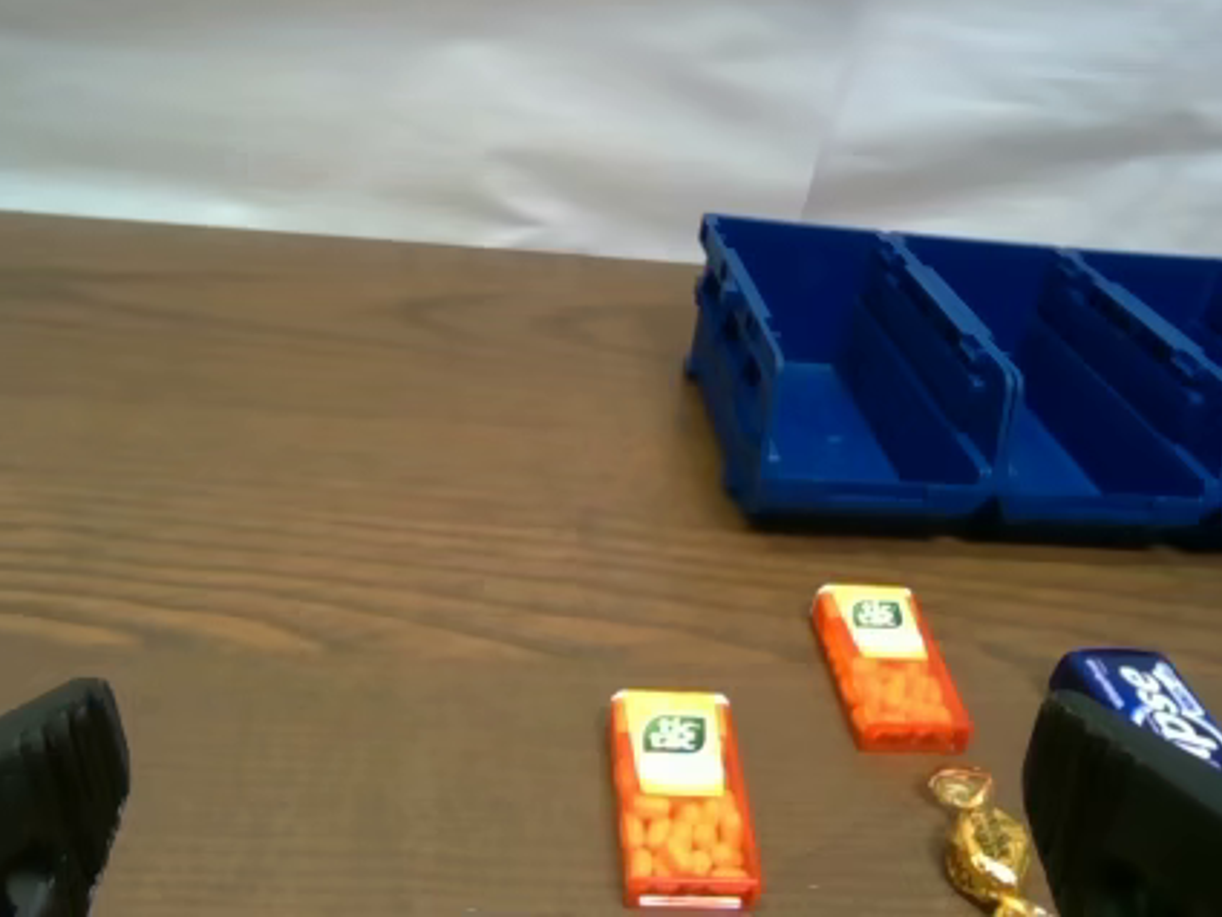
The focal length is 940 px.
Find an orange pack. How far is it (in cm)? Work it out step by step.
Pixel: (684, 800)
Opposite edges: (614, 806), (746, 793)
Apparent size = √((746 - 614)² + (806 - 793)²) = 133 px
Real size ≈ 4.0 cm
Depth = focal length × real size / apparent size = 940 × 4.0 / 133 = 28.3 cm
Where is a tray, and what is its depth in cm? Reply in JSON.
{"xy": [811, 483], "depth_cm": 37.8}
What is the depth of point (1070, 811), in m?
0.084
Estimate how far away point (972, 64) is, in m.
0.557
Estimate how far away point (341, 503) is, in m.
0.386
